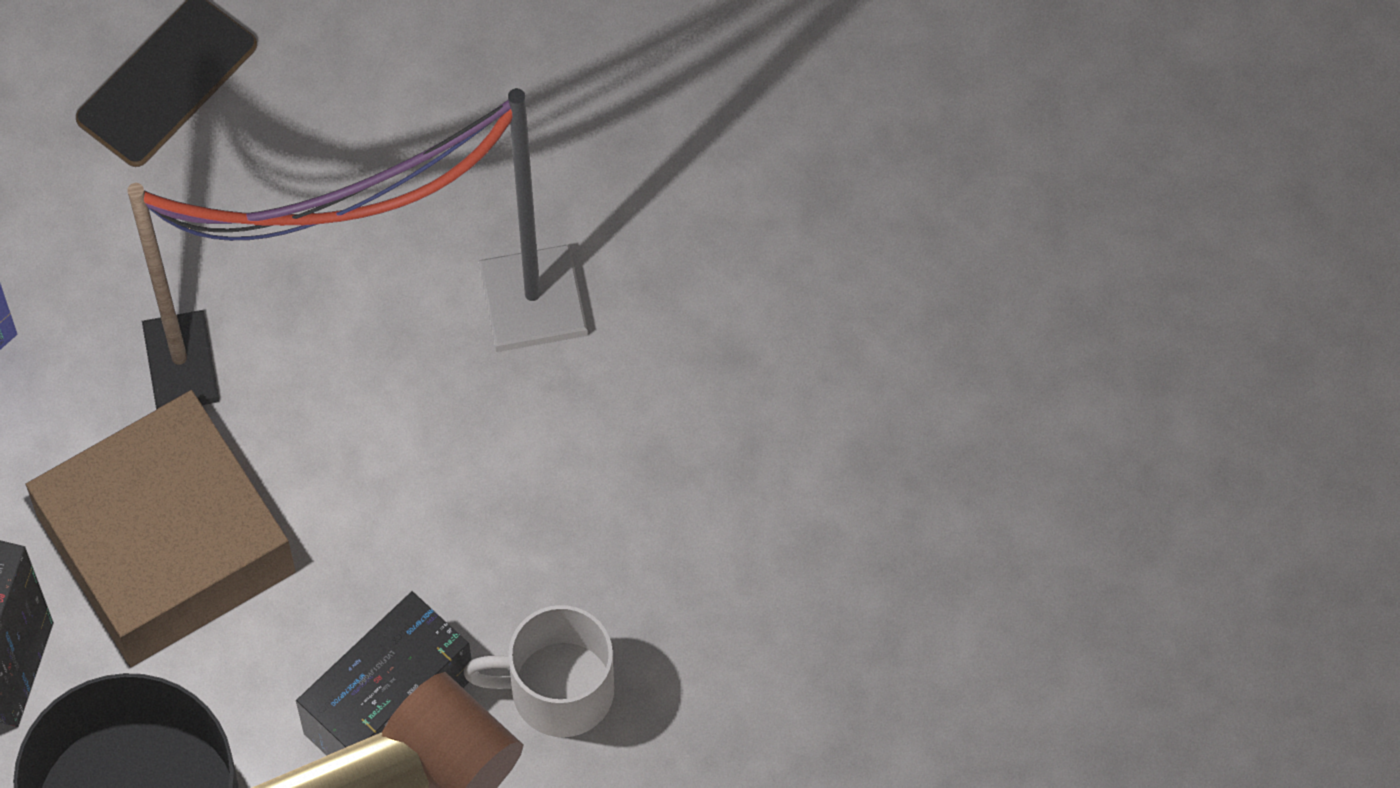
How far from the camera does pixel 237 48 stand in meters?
3.776

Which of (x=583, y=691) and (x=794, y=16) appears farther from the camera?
(x=794, y=16)

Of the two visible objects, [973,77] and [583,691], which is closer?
[583,691]

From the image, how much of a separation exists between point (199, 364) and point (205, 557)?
20.2cm

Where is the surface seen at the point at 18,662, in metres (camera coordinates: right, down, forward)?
(-0.536, 0.211, 3.488)

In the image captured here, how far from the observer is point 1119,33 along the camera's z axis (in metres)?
3.792

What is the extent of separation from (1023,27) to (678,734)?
70.3cm

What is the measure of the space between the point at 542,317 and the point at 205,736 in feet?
1.479

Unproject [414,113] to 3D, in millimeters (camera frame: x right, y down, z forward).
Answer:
(-242, -238, 3761)

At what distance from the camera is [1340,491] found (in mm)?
3622

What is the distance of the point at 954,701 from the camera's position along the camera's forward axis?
3549 mm

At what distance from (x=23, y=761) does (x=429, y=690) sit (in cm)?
59.8

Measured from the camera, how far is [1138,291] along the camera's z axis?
3.694 meters

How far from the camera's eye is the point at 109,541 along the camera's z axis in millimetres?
3527

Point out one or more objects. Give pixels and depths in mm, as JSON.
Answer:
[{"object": "mug", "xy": [555, 671], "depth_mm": 3555}]

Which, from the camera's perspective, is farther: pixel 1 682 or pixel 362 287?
pixel 362 287

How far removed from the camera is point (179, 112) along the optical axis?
147.71 inches

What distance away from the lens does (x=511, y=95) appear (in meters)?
3.352
